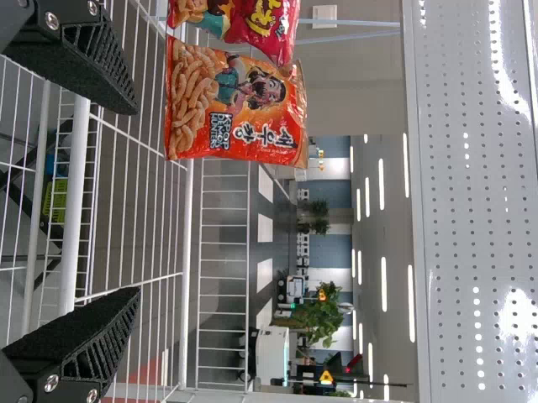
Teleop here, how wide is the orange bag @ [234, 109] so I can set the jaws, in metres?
My estimate is 0.198 m.
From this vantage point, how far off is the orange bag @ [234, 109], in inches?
It's 18.1 in away.
